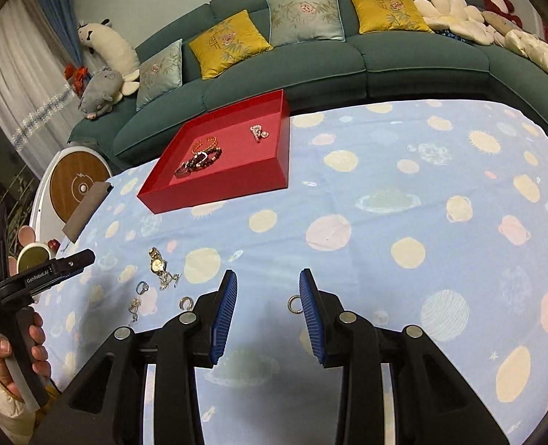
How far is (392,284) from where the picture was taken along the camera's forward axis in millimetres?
173

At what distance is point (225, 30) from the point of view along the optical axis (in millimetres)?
922

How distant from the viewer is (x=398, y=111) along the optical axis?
317 millimetres

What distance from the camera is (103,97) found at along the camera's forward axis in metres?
0.908

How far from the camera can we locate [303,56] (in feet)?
2.458

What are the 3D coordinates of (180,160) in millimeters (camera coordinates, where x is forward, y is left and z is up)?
(434, 196, 131)

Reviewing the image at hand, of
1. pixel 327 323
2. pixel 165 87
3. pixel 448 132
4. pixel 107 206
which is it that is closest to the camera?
pixel 327 323

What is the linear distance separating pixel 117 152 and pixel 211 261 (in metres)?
1.275

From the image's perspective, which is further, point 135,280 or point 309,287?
point 135,280

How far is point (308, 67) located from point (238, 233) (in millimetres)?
790

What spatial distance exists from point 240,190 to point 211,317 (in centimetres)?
22.8

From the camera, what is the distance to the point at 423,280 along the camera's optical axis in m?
0.164

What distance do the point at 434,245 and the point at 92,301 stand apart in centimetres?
48.8

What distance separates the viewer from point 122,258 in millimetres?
314

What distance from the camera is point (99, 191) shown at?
1.687 ft

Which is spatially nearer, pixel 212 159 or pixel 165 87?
pixel 212 159

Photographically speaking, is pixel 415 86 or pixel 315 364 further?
pixel 415 86

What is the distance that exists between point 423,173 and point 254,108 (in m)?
0.347

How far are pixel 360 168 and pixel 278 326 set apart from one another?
0.209 m

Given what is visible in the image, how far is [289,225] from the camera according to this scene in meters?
0.250

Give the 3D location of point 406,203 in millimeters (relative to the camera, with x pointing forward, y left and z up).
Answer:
(215, -145, 20)

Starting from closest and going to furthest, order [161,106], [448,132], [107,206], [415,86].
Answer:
[448,132]
[107,206]
[415,86]
[161,106]

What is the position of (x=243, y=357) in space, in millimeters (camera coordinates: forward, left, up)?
(175, 27, -121)
